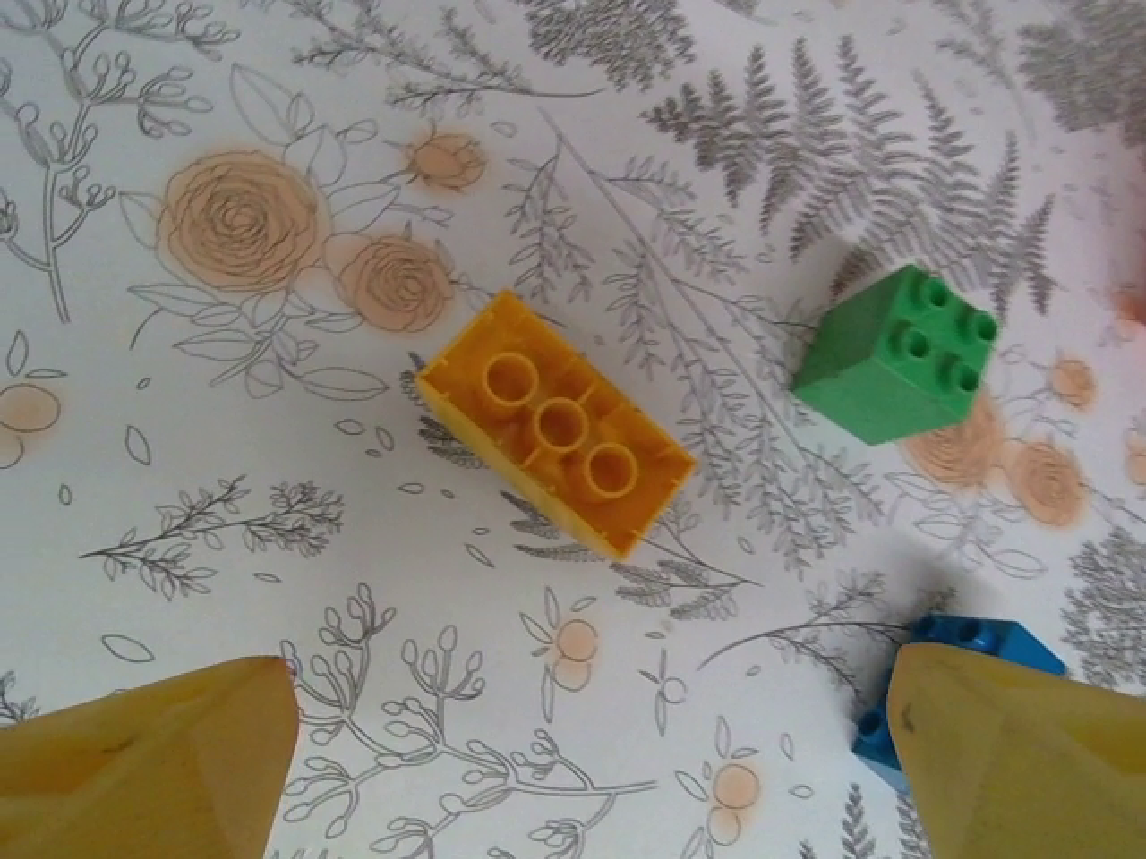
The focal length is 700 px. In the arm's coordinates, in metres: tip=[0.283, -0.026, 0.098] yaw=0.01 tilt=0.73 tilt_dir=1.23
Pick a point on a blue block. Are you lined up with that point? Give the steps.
Blue block: pixel (1014, 646)
Going straight down, the gripper lands at: (490, 644)
Offset right in the picture ~ 0.130 m
Offset up in the picture ~ -0.003 m
Picture right, in the arm's axes = (cos(yaw), sin(yaw)) = (cos(0.01), sin(0.01)) = (1.000, 0.010)
Picture up, in the arm's axes = (-sin(yaw), cos(yaw)) = (-0.010, 1.000)
Move = offset right * picture right + offset up * picture up = 0.130 * (1.000, 0.010) + (-0.003) * (-0.010, 1.000) = (0.130, -0.002) m
Target = tip + move = (0.283, -0.026) + (0.130, -0.002) = (0.413, -0.028) m
Distance to move = sqrt(0.130**2 + (-0.002)**2) = 0.130 m
Lined up (within 0.02 m)? 0.130 >= 0.02, so no
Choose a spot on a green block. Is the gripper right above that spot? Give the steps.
Green block: pixel (897, 353)
Going straight down, the gripper lands at: (490, 644)
Offset right in the picture ~ 0.094 m
Offset up in the picture ~ 0.069 m
Picture right, in the arm's axes = (cos(yaw), sin(yaw)) = (cos(0.01), sin(0.01)) = (1.000, 0.010)
Picture up, in the arm's axes = (-sin(yaw), cos(yaw)) = (-0.010, 1.000)
Move = offset right * picture right + offset up * picture up = 0.094 * (1.000, 0.010) + 0.069 * (-0.010, 1.000) = (0.093, 0.070) m
Target = tip + move = (0.283, -0.026) + (0.093, 0.070) = (0.376, 0.044) m
Distance to move = sqrt(0.093**2 + 0.070**2) = 0.116 m
Lined up (within 0.02 m)? 0.116 >= 0.02, so no
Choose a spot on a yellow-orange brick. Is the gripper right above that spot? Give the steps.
Yellow-orange brick: pixel (559, 425)
Going straight down, the gripper lands at: (490, 644)
Offset right in the picture ~ 0.014 m
Offset up in the picture ~ 0.052 m
Picture right, in the arm's axes = (cos(yaw), sin(yaw)) = (cos(0.01), sin(0.01)) = (1.000, 0.010)
Picture up, in the arm's axes = (-sin(yaw), cos(yaw)) = (-0.010, 1.000)
Move = offset right * picture right + offset up * picture up = 0.014 * (1.000, 0.010) + 0.052 * (-0.010, 1.000) = (0.013, 0.052) m
Target = tip + move = (0.283, -0.026) + (0.013, 0.052) = (0.296, 0.026) m
Distance to move = sqrt(0.013**2 + 0.052**2) = 0.054 m
Lined up (within 0.02 m)? 0.054 >= 0.02, so no
